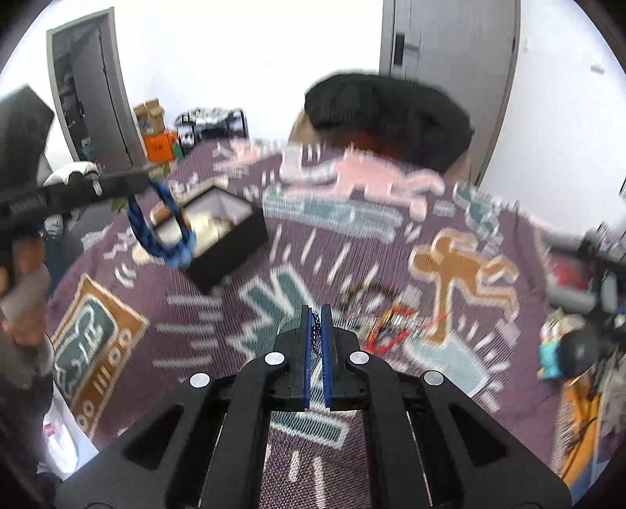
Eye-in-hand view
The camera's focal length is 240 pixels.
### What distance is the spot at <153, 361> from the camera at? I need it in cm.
19.9 centimeters from the camera.

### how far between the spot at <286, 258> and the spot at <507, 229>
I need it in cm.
About 39.2 centimeters apart.

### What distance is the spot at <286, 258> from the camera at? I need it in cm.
29.8 centimeters, roughly.

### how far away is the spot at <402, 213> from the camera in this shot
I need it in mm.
357 millimeters or so.

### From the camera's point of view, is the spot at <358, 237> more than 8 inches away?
yes

